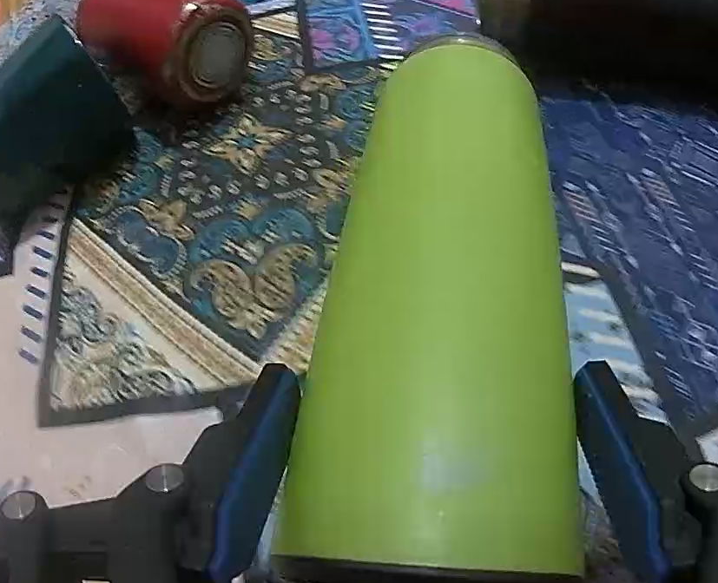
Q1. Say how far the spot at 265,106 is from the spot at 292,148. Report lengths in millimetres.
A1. ~36 millimetres

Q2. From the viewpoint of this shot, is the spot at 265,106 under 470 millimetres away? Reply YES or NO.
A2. YES

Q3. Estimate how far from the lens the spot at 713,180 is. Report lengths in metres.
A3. ~0.196 metres

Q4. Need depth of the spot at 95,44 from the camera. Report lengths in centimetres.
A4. ~24.2 centimetres

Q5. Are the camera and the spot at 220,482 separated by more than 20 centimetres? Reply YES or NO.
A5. NO

